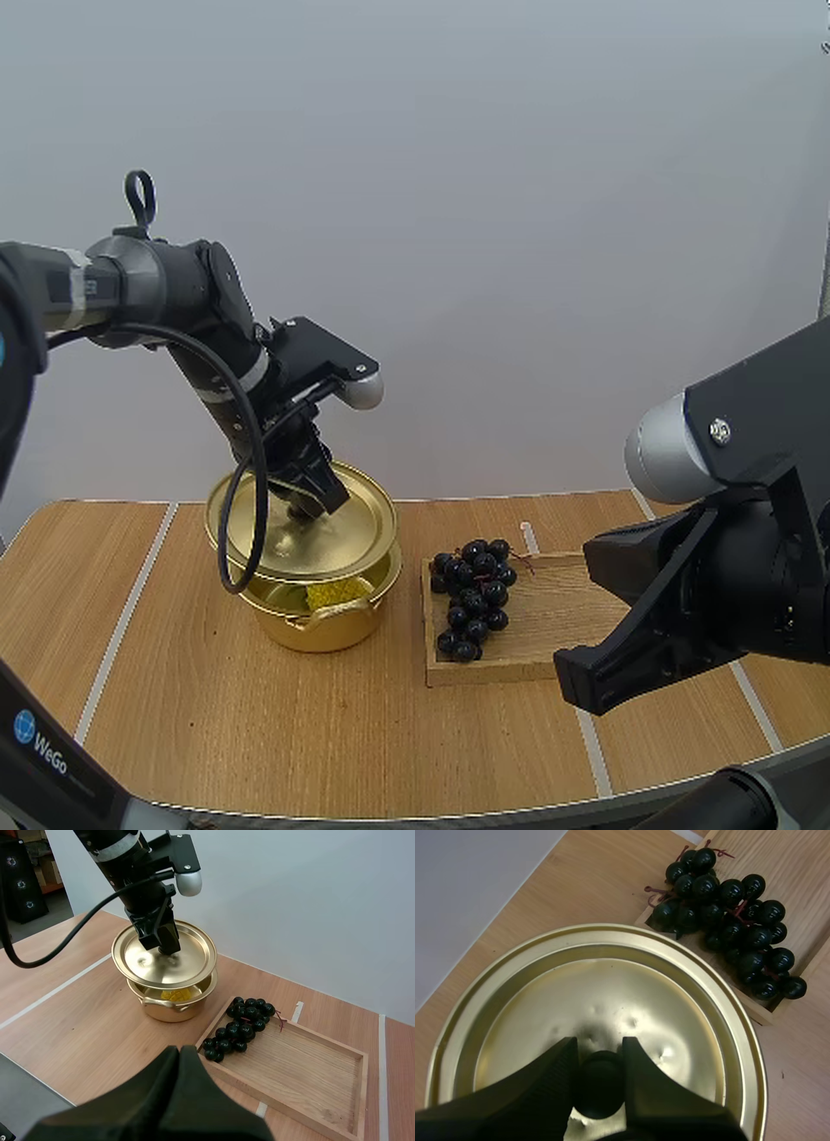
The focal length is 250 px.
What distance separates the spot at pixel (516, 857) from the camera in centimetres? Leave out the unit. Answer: 31
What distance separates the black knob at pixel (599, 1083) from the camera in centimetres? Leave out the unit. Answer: 12
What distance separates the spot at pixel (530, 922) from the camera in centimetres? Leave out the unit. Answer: 29
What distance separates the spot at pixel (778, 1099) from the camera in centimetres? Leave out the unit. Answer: 23
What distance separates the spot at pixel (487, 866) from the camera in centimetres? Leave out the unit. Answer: 31
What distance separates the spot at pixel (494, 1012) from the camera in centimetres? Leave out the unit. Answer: 14
